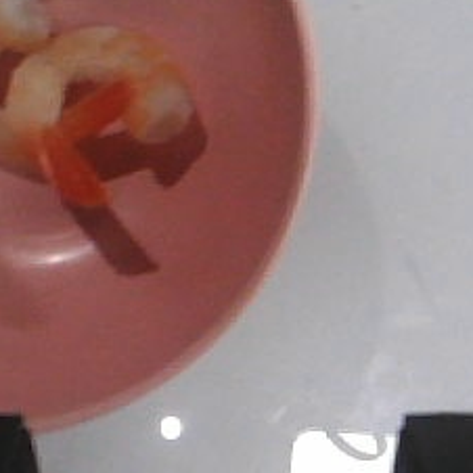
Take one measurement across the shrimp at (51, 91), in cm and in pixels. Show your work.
True size: about 4.0 cm
Endpoints: (8, 168), (87, 28)
Size in the image = sqrt((87 - 8)^2 + (168 - 28)^2) = 161 px
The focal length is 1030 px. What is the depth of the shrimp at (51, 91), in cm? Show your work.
Distance from the camera = focal length * true size / size in the image = 1030 * 4.0 / 161 = 25.6 cm
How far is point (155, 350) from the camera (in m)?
0.220
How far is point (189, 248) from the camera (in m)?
0.248
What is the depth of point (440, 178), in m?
0.268
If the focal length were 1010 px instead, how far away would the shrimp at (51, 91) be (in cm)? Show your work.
Distance from the camera = focal length * true size / size in the image = 1010 * 4.0 / 161 = 25.1 cm
